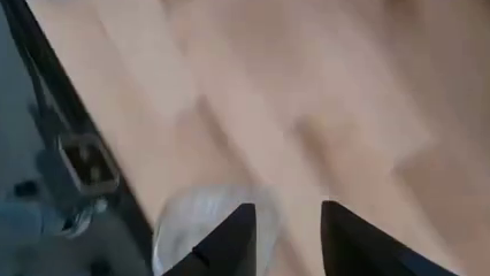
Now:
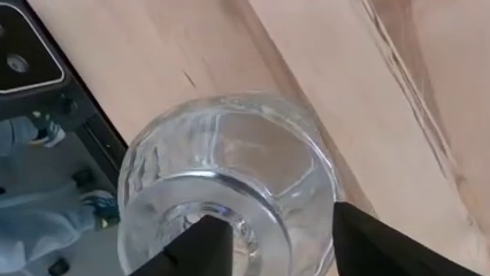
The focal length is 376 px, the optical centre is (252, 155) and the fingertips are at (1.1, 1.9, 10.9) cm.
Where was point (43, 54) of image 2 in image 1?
[106, 167]
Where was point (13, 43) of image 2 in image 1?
[93, 161]
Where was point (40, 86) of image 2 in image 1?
[105, 186]
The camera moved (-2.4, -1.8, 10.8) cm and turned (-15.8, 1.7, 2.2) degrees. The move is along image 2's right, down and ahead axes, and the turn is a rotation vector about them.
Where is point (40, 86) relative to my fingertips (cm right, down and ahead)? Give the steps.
Match in image 1: (105, 186)
Lens distortion: small
Corrected for the turn = (105, 186) rotated by (15.8, -1.7, -2.2) degrees = (89, 87)
Disparity in x = 89 - 40 = 49 px
Pixels from centre = 89 - 252 = -163 px
Depth = (focal length * move right - pixels from centre * move ahead) / disparity = (376 * (-2.4) - (-163) * 10.8) / 49 = (-902.4 - (-1760.4)) / 49 = 858 / 49 = 17.5 cm
Right of the camera: about -10.0 cm
Down from the camera: about -3.3 cm
From the fingertips = (right, down, depth) - fingertips = (-10.0, -3.3, 17.5) - (1.1, 1.9, 10.9) = (-11.1, -5.2, 6.6) cm
Would closing now pinch that exact spot? no
